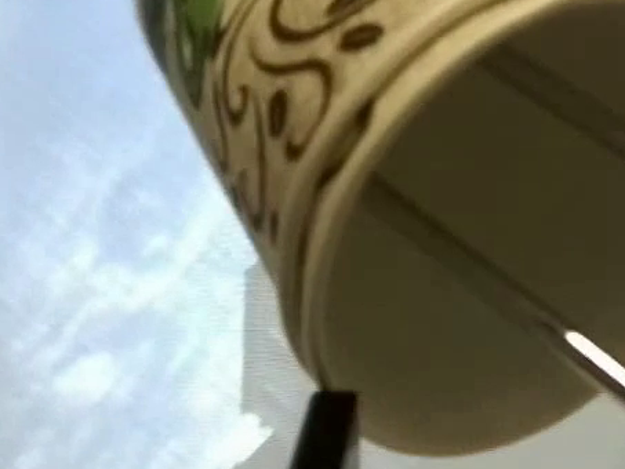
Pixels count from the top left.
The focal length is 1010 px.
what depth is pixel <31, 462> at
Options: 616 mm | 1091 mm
1091 mm
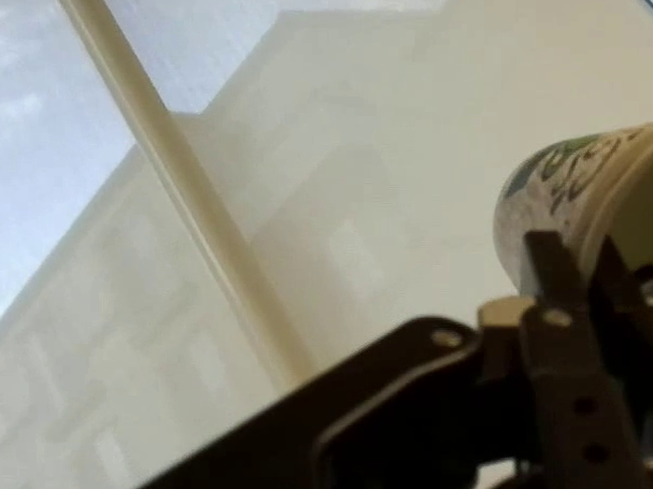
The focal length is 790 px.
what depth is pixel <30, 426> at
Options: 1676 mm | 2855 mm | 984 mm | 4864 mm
984 mm
